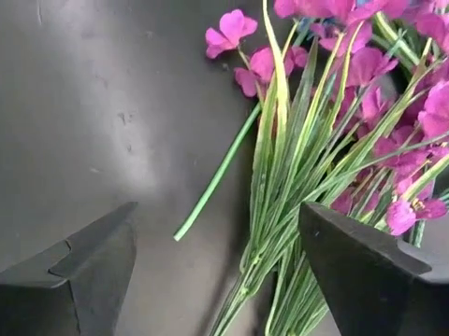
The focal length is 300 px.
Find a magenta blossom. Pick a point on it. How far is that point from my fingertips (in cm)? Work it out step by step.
Where the fingertips would meet: pixel (228, 216), depth ≈ 10.9 cm
Magenta blossom: pixel (238, 26), depth ≈ 19.1 cm
Ahead = object depth - fingertip depth = 19.1 - 10.9 = 8.2 cm
Right of the fingertips ≈ 1.5 cm
Down from the fingertips ≈ -10.6 cm
Straight-line distance = √(ahead² + right² + down²) = √(8.2² + 1.5² + (-10.6)²) = 13.5 cm
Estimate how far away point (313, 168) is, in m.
0.18
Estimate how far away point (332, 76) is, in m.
0.17
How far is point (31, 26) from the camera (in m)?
0.21
